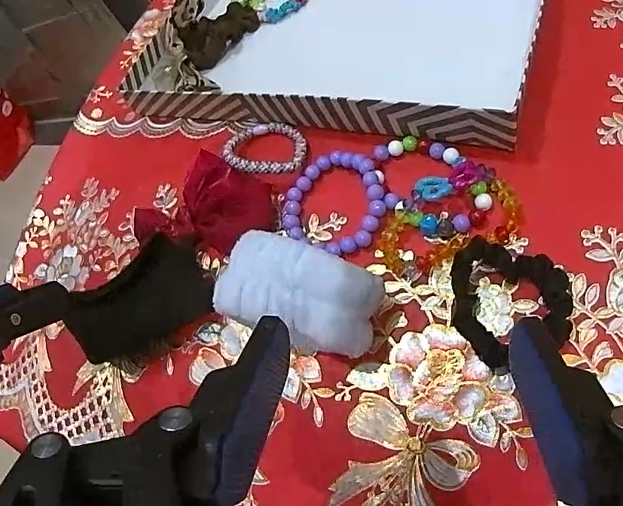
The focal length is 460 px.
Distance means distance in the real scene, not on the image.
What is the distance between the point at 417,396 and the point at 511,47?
231mm

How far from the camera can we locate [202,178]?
29.5cm

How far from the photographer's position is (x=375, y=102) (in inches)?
9.65

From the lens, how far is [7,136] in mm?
2031

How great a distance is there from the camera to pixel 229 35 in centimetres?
36.6

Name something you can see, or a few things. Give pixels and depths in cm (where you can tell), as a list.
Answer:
- black scrunchie (507, 288): 21.8 cm
- colourful bracelet (279, 0)

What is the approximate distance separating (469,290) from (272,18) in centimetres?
29.1

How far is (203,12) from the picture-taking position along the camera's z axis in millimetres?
416

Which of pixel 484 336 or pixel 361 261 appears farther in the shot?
pixel 361 261

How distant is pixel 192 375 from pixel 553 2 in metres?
0.36

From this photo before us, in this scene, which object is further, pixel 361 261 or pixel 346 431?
pixel 361 261

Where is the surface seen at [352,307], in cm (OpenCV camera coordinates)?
(1.8, 2.4, 20.5)

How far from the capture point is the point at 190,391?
26.4cm

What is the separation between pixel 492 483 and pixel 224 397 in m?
0.16

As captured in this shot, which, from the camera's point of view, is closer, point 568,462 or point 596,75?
point 568,462

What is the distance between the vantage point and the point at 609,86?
235 millimetres

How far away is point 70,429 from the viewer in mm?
291

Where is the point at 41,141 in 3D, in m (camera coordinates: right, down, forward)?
(-1.445, -0.531, 2.103)
